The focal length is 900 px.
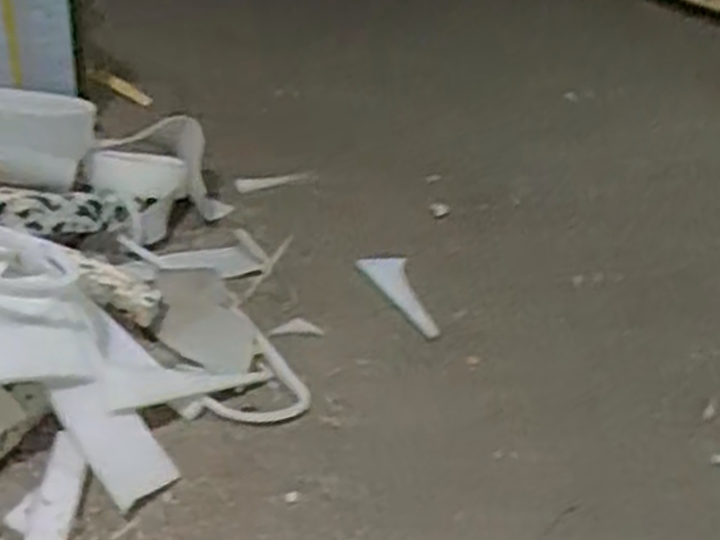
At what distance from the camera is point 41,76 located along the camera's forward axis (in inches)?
65.65

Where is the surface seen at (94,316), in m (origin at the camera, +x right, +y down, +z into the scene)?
(-0.287, 0.051, 0.987)

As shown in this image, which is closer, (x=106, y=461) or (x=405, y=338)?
(x=106, y=461)

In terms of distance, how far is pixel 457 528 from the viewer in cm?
90.2

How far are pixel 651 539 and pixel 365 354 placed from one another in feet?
1.373

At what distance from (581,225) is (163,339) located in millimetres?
711

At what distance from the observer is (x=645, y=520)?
89.9cm

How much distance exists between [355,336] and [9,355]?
1.422 feet

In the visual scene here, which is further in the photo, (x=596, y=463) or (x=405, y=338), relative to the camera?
(x=405, y=338)

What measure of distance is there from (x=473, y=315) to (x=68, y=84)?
948mm

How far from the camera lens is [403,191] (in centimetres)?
150.6

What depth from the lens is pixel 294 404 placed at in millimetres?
1032

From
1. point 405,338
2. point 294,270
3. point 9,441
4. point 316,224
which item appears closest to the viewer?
point 9,441

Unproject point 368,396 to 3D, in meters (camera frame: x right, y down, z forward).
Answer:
(0.010, 0.150, 1.064)

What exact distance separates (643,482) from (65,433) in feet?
1.993

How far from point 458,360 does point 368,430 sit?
0.614 feet

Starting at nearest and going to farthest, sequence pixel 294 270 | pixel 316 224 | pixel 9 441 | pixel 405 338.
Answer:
pixel 9 441, pixel 405 338, pixel 294 270, pixel 316 224

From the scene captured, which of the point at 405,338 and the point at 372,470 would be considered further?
the point at 405,338

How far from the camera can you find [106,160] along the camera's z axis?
1.343 metres

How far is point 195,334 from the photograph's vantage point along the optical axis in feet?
3.646

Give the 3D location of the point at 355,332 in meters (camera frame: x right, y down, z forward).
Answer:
(-0.006, 0.082, 1.177)

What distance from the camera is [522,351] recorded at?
3.802 feet

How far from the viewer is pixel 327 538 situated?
882 millimetres
